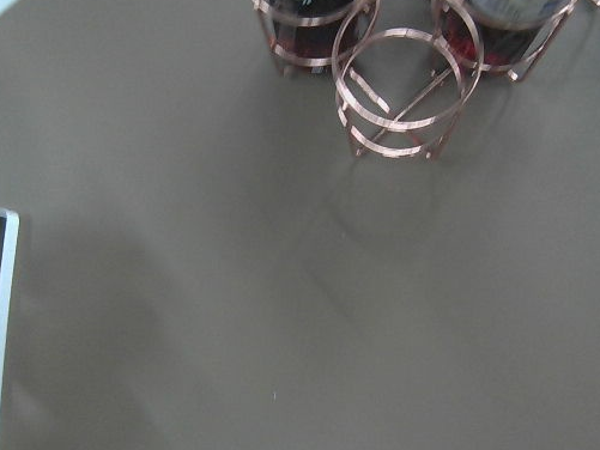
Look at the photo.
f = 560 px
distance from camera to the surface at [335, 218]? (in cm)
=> 39.6cm
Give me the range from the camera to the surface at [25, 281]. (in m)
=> 0.408m
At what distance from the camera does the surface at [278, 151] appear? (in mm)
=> 410mm
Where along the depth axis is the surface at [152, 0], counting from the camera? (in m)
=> 0.442m
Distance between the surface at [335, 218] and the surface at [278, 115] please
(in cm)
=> 9.0cm
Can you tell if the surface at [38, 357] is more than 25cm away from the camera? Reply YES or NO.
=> YES
